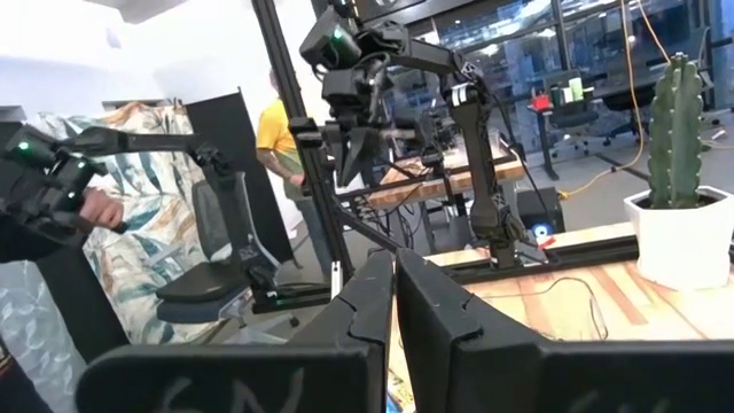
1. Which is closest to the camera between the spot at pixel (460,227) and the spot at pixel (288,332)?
The spot at pixel (288,332).
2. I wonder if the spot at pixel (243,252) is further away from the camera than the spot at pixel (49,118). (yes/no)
No.
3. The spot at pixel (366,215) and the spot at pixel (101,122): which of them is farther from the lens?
The spot at pixel (101,122).
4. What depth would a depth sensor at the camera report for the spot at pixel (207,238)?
2.42m.
